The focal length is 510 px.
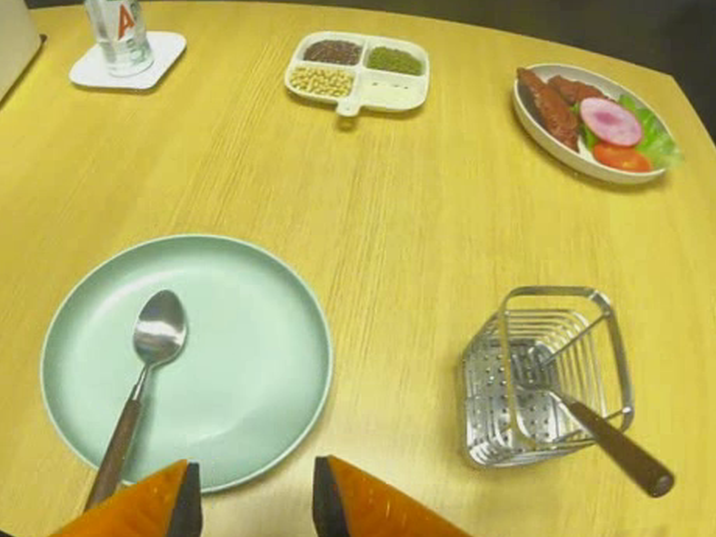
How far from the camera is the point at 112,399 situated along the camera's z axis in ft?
0.99

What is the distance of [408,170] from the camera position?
1.498 feet

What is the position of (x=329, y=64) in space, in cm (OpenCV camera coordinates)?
(-2.3, -26.3, 53.4)

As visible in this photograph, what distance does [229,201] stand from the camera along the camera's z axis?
42.0 centimetres

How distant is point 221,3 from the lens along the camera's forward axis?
65.8 centimetres

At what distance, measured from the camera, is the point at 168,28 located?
1.983ft

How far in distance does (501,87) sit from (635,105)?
173 mm

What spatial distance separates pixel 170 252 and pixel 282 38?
406 mm

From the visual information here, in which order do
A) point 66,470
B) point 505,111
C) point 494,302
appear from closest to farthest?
point 66,470 < point 494,302 < point 505,111

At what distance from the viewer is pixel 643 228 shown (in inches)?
17.13

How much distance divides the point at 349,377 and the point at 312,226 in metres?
0.15

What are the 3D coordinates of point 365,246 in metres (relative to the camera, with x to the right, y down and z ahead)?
(0.006, -0.020, 0.401)

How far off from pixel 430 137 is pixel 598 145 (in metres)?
0.19

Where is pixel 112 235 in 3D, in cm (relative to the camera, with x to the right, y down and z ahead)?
(-20.2, -3.2, 38.8)

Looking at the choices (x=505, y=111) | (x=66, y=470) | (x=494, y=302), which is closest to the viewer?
(x=66, y=470)

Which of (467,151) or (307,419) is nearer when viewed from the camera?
(307,419)

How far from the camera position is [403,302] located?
37.4 cm

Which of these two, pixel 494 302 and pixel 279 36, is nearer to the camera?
pixel 494 302

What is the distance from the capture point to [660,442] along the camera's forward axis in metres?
0.31

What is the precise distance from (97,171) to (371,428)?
1.182 ft

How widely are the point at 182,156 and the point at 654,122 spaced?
524 millimetres

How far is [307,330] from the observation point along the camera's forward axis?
0.34 metres

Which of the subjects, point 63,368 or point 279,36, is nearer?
point 63,368
